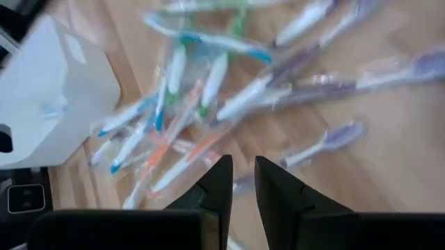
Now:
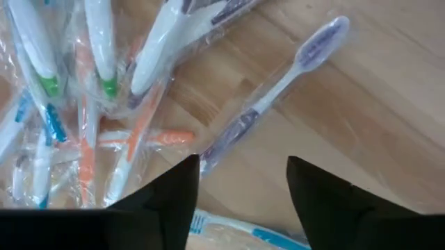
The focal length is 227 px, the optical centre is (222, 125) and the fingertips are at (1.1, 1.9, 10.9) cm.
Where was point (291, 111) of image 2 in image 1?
[309, 172]
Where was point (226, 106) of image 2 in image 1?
[267, 152]
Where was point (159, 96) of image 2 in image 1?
[227, 129]
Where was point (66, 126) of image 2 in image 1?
[163, 124]
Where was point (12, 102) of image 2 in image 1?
[141, 99]
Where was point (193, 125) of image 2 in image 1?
[239, 158]
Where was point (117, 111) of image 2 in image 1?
[199, 126]
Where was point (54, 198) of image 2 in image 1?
[121, 169]
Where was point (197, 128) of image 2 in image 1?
[240, 161]
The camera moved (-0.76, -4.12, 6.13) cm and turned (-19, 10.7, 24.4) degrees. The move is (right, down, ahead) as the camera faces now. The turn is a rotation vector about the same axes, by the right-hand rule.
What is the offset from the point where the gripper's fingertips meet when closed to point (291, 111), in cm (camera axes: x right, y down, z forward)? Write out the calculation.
In image 1: (309, 172)
Lens distortion: small
Corrected for the turn = (309, 172) rotated by (19, -10.7, -24.4) degrees = (260, 68)
Parallax in y = 68 - 111 = -43 px
Pixels from centre = 68 - 125 = -57 px
Depth = (focal length * move down - pixels from centre * move ahead) / parallax = (227 * (-4.12) - (-57) * 6.13) / (-43) = (-935.24 - (-349.41)) / (-43) = -585.83 / (-43) = 13.6 cm
Right of the camera = (x - centre x) * depth / focal length = (291 - 222) * 13.6 / 227 = 4.1 cm
Down from the camera = (y - centre y) * depth / focal length = (111 - 125) * 13.6 / 227 = -0.8 cm
Offset = (right, down, depth) - fingertips = (4.1, -0.8, 13.6) - (1.1, 1.9, 10.9) = (3.0, -2.7, 2.7) cm
Would closing now pinch that exact spot? no
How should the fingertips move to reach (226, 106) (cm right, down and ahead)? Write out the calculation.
In image 1: (267, 152)
Lens distortion: small
Corrected for the turn = (267, 152) rotated by (19, -10.7, -24.4) degrees = (217, 66)
Parallax in y = 66 - 106 = -40 px
Pixels from centre = 66 - 125 = -59 px
Depth = (focal length * move down - pixels from centre * move ahead) / parallax = (227 * (-4.12) - (-59) * 6.13) / (-40) = (-935.24 - (-361.67)) / (-40) = -573.57 / (-40) = 14.3 cm
Right of the camera = (x - centre x) * depth / focal length = (226 - 222) * 14.3 / 227 = 0.3 cm
Down from the camera = (y - centre y) * depth / focal length = (106 - 125) * 14.3 / 227 = -1.2 cm
Offset = (right, down, depth) - fingertips = (0.3, -1.2, 14.3) - (1.1, 1.9, 10.9) = (-0.8, -3.1, 3.4) cm
Would closing now pinch that exact spot? no
